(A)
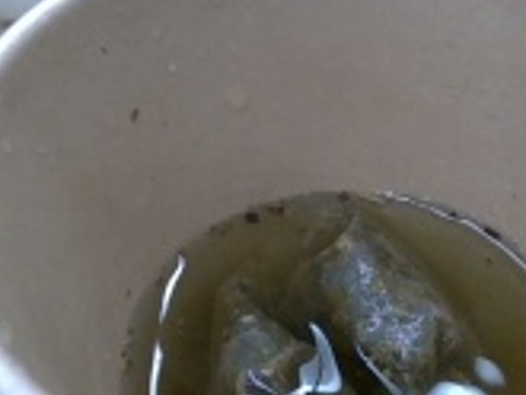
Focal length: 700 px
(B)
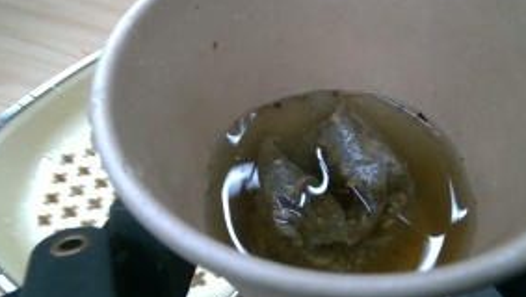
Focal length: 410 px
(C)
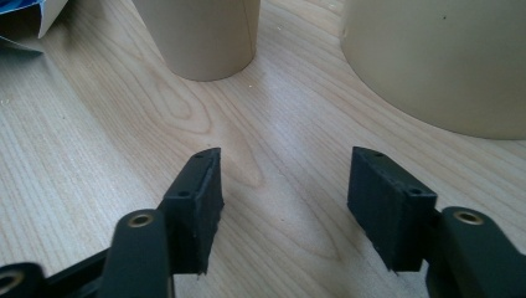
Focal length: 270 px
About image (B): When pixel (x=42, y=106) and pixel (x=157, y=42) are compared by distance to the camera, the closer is pixel (x=157, y=42).
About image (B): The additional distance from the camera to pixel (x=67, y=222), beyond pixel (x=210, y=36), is 0.098 m.
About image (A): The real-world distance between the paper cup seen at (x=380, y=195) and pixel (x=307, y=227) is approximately 0.015 m.
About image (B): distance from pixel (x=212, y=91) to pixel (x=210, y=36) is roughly 0.014 m
